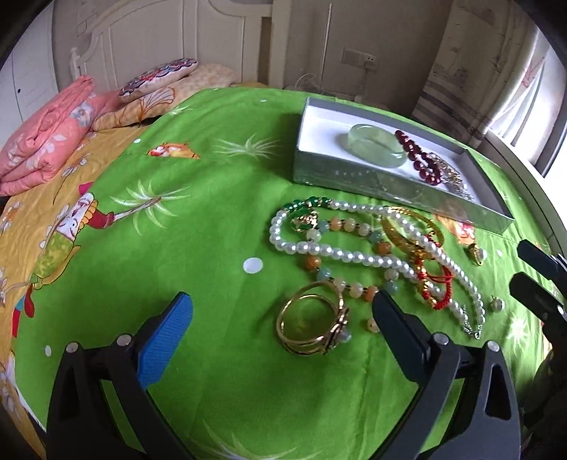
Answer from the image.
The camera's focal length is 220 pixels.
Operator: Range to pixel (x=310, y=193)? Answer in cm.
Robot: 18.3 cm.
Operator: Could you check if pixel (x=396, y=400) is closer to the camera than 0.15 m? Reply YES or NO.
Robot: YES.
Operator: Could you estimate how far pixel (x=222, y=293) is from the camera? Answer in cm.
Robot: 12.5 cm.
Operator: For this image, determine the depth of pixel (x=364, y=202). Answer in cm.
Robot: 18.2 cm.
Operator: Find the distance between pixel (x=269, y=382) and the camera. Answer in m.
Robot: 0.095 m.
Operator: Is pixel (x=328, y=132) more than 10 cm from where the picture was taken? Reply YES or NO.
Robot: YES.
